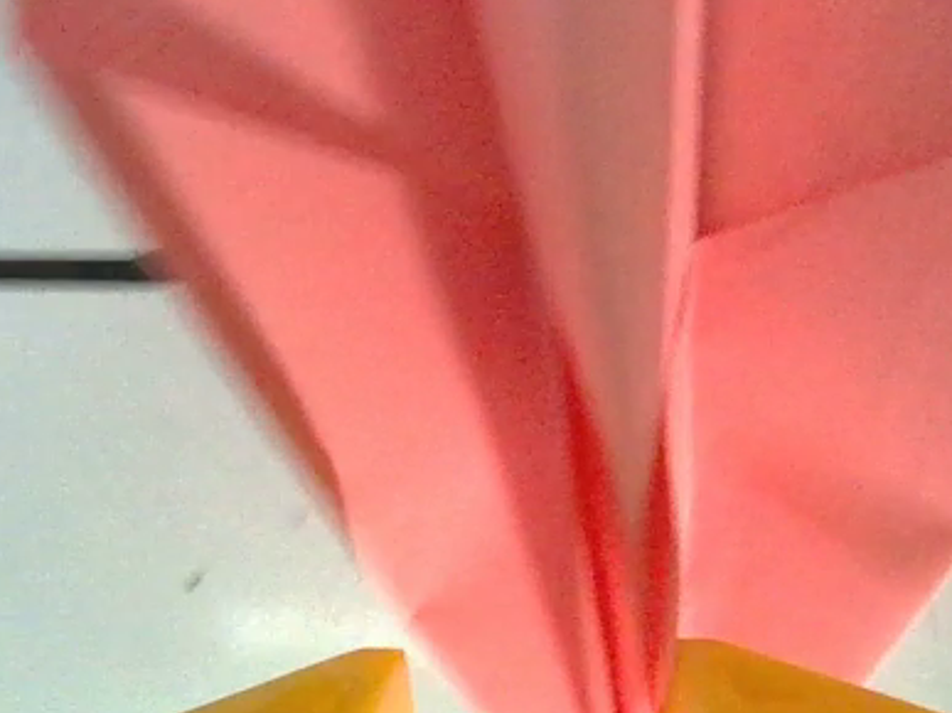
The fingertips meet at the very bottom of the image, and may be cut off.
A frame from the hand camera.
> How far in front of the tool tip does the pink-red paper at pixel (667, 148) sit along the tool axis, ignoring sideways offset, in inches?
1.2 in ahead.
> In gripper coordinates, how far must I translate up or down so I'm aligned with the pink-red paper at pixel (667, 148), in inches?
Move the gripper 1.8 in up.
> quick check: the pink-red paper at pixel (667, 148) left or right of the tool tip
Going by the photo, right.
